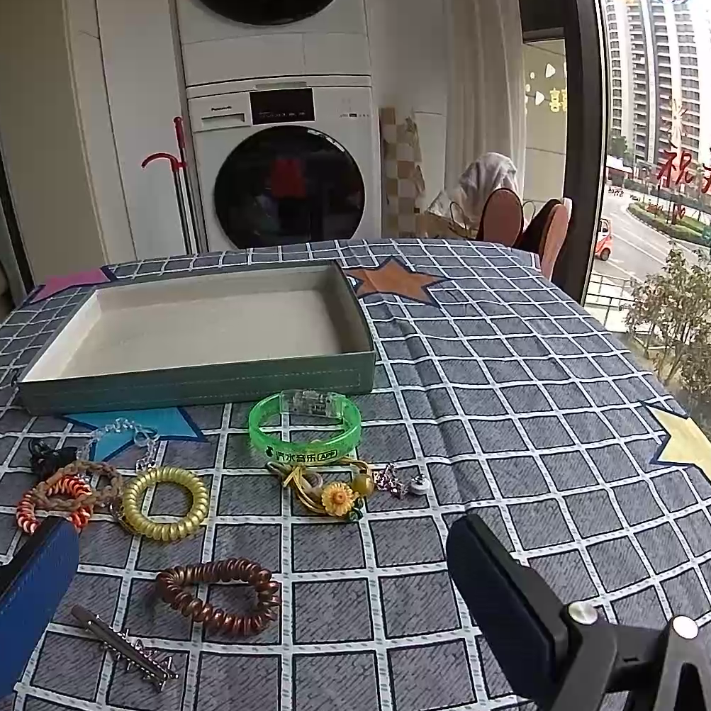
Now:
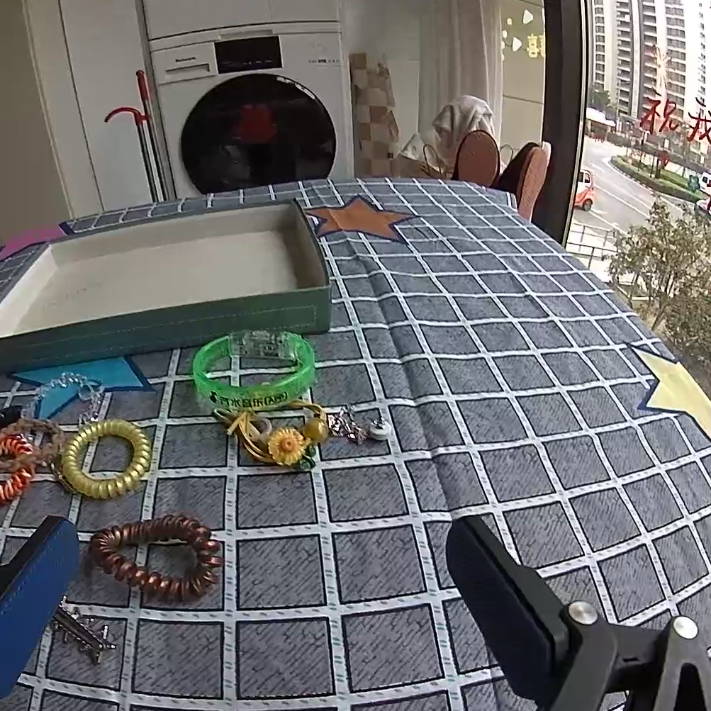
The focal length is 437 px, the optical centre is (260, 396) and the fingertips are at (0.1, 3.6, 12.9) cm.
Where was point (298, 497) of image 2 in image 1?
[347, 545]
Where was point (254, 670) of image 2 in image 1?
[309, 697]
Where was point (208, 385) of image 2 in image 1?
[264, 440]
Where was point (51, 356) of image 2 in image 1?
[105, 402]
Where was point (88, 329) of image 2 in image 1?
[142, 379]
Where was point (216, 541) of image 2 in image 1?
[275, 582]
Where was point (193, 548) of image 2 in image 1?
[255, 588]
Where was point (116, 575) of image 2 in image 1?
[183, 611]
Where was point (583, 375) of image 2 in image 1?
[601, 433]
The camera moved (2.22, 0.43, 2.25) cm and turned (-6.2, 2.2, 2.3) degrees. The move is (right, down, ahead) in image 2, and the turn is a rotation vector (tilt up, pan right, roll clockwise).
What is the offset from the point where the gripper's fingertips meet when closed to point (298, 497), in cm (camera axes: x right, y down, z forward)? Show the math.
In image 1: (347, 545)
Lens distortion: too large to triangulate
Depth by eye ≈ 20.5 cm
Right of the camera = (x − centre x) × depth ÷ focal length = (298 − 260) × 20.5 ÷ 437 = 1.8 cm
Down from the camera = (y − centre y) × depth ÷ focal length = (497 − 396) × 20.5 ÷ 437 = 4.7 cm
From the fingertips = (right, down, depth) − fingertips = (1.8, 4.7, 20.5) − (0.1, 3.6, 12.9) = (1.7, 1.1, 7.6) cm
Would the fingertips close on that exact spot? no
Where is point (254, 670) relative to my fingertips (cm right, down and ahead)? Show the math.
In image 1: (309, 697)
Lens distortion: too large to triangulate
Depth by eye ≈ 14.8 cm
Right of the camera ≈ -0.2 cm
Down from the camera ≈ 10.8 cm
From the fingertips = (right, down, depth) − fingertips = (-0.2, 10.8, 14.8) − (0.1, 3.6, 12.9) = (-0.3, 7.2, 1.9) cm
Would the fingertips close on that exact spot? no
